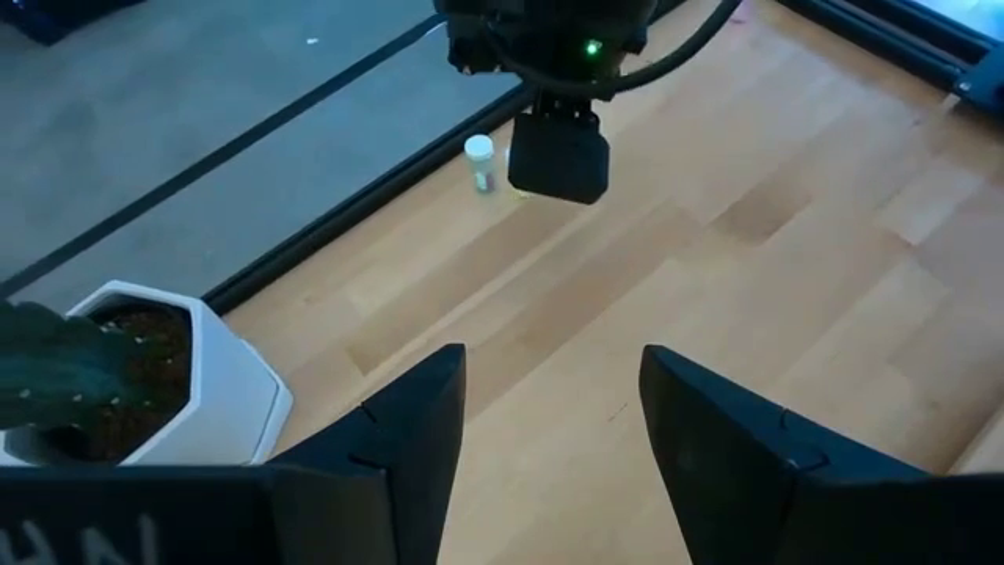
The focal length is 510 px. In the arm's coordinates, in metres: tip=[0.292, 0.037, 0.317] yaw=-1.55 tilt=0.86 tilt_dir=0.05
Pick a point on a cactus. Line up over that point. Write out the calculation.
Cactus: at (66, 368)
Spot straight below the gripper: (536, 515)
Error right in the image ≈ -0.271 m
Error up in the image ≈ 0.063 m
Image right, in the arm's axes = (cos(yaw), sin(yaw)) = (cos(-1.55), sin(-1.55)) = (0.021, -1.000)
Image up, in the arm's axes = (-sin(yaw), cos(yaw)) = (1.000, 0.021)
Move = error right × image right + error up × image up = -0.271 × (0.021, -1.000) + 0.063 × (1.000, 0.021) = (0.057, 0.272) m
Goal = tip + move = (0.292, 0.037) + (0.057, 0.272) = (0.349, 0.309) m
Distance to move = √(0.057² + 0.272²) = 0.278 m
Lined up before the move (within 0.02 m)? 0.278 ≥ 0.02, so no
